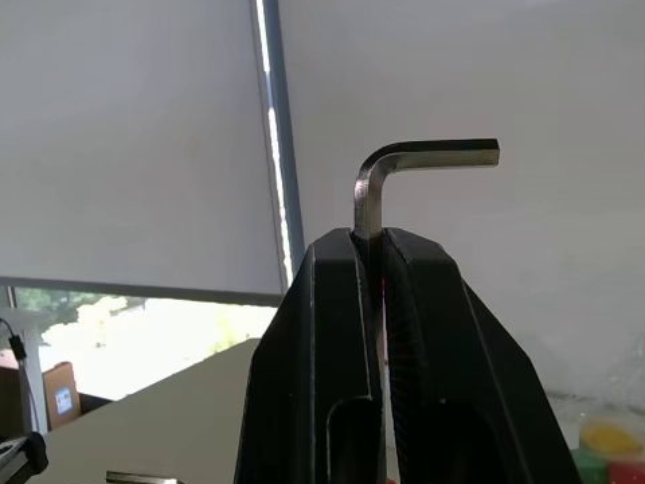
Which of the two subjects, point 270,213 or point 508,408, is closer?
point 508,408

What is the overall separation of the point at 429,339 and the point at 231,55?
0.861 meters

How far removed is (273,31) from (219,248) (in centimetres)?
38.4

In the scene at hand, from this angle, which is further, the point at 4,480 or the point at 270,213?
the point at 270,213

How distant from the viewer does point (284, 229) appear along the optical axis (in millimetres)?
886

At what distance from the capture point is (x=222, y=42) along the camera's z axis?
0.851m

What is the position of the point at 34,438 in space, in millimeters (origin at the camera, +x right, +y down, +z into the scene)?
(-107, 73, 191)

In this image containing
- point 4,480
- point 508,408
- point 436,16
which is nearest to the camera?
point 508,408

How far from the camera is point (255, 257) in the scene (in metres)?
0.923

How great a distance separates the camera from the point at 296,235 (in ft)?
2.884

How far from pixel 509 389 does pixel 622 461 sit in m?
0.421

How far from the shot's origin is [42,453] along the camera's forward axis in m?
0.193

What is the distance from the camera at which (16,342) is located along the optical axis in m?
1.026

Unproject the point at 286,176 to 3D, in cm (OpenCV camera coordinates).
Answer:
(-5.8, -10.7, 85.9)

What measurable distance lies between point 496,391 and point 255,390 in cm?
2.8

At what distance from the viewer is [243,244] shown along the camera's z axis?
926mm

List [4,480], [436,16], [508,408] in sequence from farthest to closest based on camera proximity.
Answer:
[436,16]
[4,480]
[508,408]

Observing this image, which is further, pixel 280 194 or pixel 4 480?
pixel 280 194

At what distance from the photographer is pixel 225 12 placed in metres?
0.835

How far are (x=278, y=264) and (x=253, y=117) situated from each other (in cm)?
25.0

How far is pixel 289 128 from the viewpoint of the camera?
828mm

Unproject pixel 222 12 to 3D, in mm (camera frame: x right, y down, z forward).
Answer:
(-163, -373, 837)

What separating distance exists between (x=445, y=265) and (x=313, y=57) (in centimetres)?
74.6
